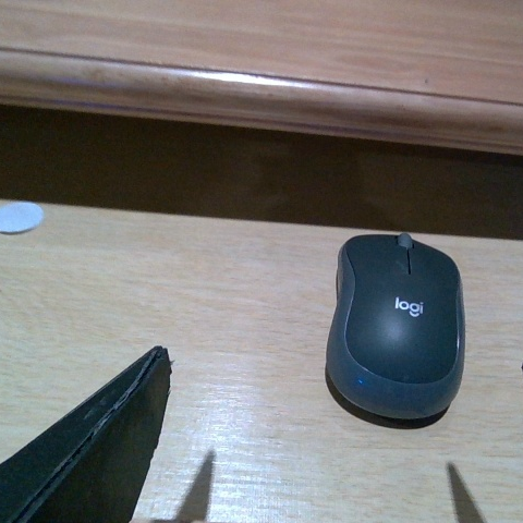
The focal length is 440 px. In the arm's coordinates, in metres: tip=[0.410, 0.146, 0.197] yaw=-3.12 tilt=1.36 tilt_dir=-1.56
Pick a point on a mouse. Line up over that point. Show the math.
Mouse: pixel (396, 345)
Spot straight below the gripper: (312, 491)
Offset right in the picture: about 0.028 m
Offset up in the picture: about 0.040 m
Picture right, in the arm's axes = (cos(yaw), sin(yaw)) = (cos(-3.12), sin(-3.12)) = (-1.000, -0.022)
Picture up, in the arm's axes = (-sin(yaw), cos(yaw)) = (0.022, -1.000)
Move = offset right * picture right + offset up * picture up = 0.028 * (-1.000, -0.022) + 0.040 * (0.022, -1.000) = (-0.027, -0.041) m
New position = tip + move = (0.410, 0.146) + (-0.027, -0.041) = (0.383, 0.105) m
Distance to move = sqrt((-0.027)^2 + (-0.041)^2) = 0.049 m
Lined up before moving (within 0.02 m)? 0.049 >= 0.02, so no
